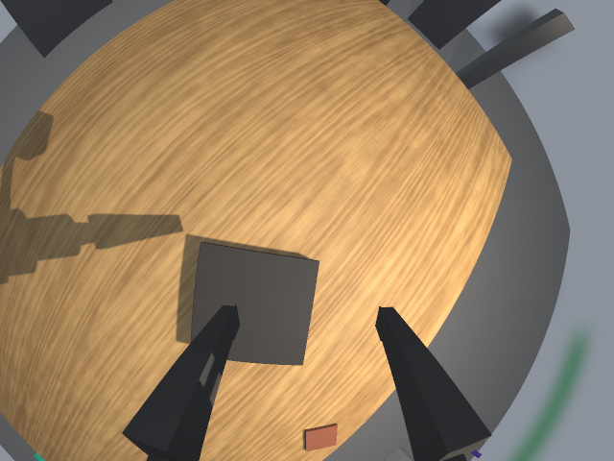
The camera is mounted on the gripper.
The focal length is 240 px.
Input: If you stretched a string from point x=439, y=240 straight to the box at pixel x=259, y=300, how long would it be?
Output: 35.8 centimeters
Input: Where along the depth axis is point x=439, y=240, counting from the camera?
Output: 42.5 centimeters
Input: i need the depth for point x=421, y=66
Output: 45.8 centimeters
Input: Compute the depth of the tile at pixel x=320, y=437 in camera coordinates.
Output: 32.9 centimeters
Input: Which lies at a shorter distance from the camera: point x=443, y=342 or point x=82, y=109?
Output: point x=82, y=109
Input: What depth would a depth sensor at the camera report for the box at pixel x=259, y=300?
Output: 29.0 centimeters
Input: Estimate the camera's range to point x=332, y=250.
Output: 36.1 centimeters
